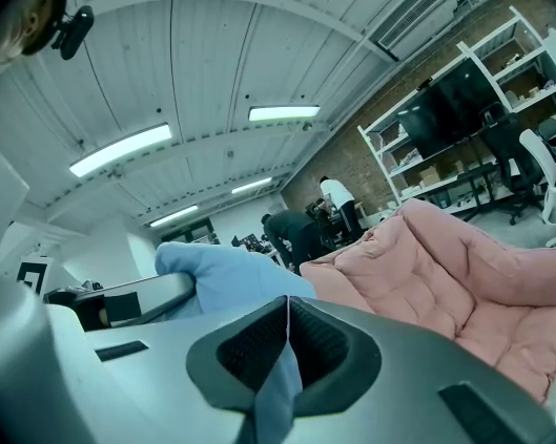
1. Give me the direct distance from the spot at [179, 172] to the spot at [160, 155]. (in feet) Number only.
2.7
2. Range to the spot at [418, 125] in feet? Number only.
4.4
3. In three-dimensional space, how far apart are the spot at [307, 128] and the spot at [418, 125] in feet? Number only.
5.9
4. In this picture, how far from the camera is the spot at [179, 172] in feet? Number only.
9.2
